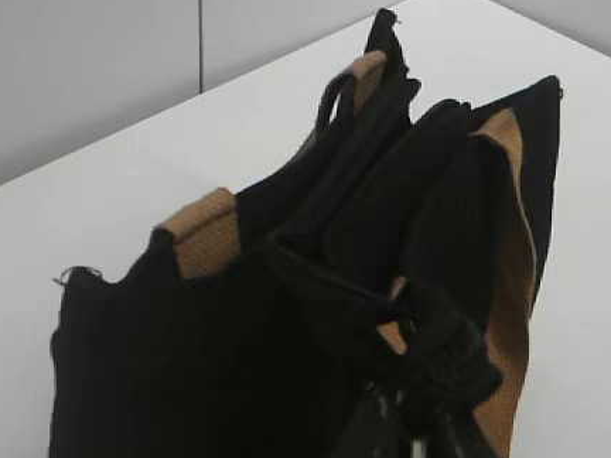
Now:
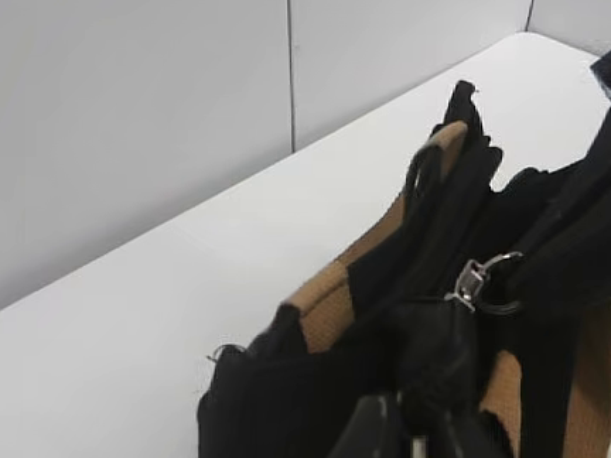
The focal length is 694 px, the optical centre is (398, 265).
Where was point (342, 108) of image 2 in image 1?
[254, 48]
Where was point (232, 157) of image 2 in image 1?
[129, 94]
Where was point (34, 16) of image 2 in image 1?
out of view
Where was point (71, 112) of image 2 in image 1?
out of view
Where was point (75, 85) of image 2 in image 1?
out of view
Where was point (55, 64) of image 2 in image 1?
out of view
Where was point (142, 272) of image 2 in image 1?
[21, 215]
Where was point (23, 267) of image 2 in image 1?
out of view
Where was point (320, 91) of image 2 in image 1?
[229, 27]
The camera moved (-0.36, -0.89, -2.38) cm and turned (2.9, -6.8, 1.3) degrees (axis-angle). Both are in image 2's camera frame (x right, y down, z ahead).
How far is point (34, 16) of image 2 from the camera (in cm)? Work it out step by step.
Same point in image 1: out of view, so can't triangulate
Depth by eye ≈ 39.9 cm
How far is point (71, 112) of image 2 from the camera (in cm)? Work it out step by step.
Same point in image 1: out of view, so can't triangulate
Depth by eye ≈ 45.0 cm
